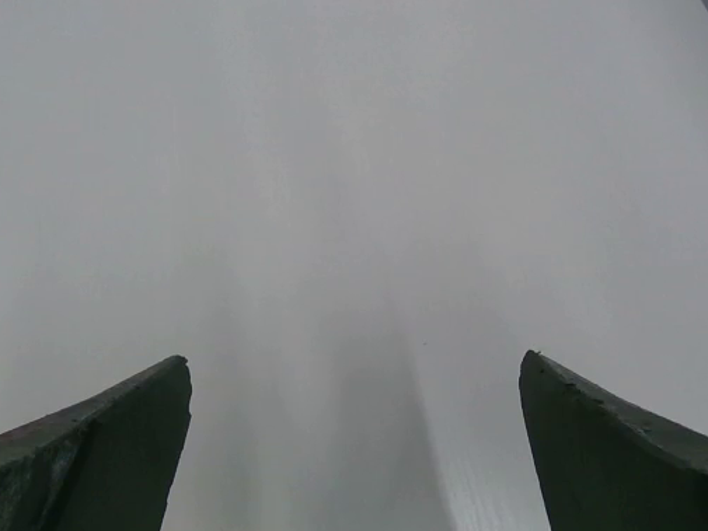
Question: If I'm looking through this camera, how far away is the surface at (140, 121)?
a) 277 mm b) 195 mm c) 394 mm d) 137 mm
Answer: a

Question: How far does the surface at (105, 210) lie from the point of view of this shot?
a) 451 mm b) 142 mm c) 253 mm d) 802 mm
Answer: c

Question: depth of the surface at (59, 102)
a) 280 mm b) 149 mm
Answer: a

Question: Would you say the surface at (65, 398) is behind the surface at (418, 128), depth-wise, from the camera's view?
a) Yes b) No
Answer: b

